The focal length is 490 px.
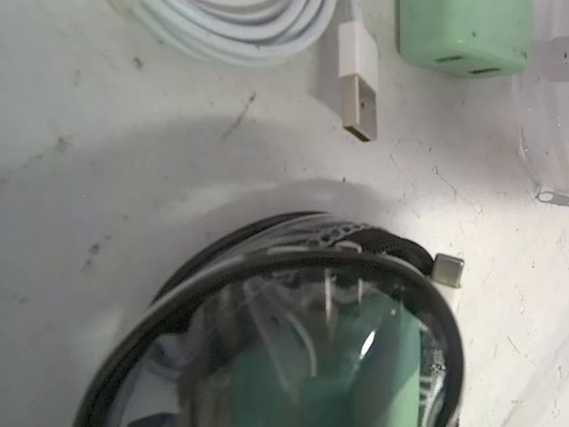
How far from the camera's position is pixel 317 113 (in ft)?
0.44

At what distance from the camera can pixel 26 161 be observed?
0.10 m

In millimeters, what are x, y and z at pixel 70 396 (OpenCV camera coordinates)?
(-37, 32, 110)

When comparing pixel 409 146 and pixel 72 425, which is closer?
pixel 72 425

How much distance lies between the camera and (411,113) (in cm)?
15.1

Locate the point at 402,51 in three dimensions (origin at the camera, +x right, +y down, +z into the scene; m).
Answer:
(0.035, -0.046, 0.144)

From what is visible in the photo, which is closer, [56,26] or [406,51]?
[56,26]

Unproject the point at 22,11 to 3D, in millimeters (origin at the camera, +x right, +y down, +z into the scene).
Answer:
(-42, -33, 102)

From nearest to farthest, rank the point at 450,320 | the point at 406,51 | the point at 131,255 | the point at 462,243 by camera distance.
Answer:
1. the point at 450,320
2. the point at 131,255
3. the point at 406,51
4. the point at 462,243

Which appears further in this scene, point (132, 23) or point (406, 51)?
point (406, 51)

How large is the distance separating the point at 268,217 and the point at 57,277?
0.04 m

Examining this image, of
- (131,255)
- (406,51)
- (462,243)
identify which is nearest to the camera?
(131,255)

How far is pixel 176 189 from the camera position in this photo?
0.12 metres

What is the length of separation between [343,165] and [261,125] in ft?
0.09

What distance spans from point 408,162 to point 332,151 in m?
0.03

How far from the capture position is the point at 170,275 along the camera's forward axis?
4.63 inches

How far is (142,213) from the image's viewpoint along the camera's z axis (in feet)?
0.37

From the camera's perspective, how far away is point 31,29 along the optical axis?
0.336 ft

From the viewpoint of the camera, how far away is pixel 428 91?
15.6cm

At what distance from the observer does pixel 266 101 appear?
0.13 m
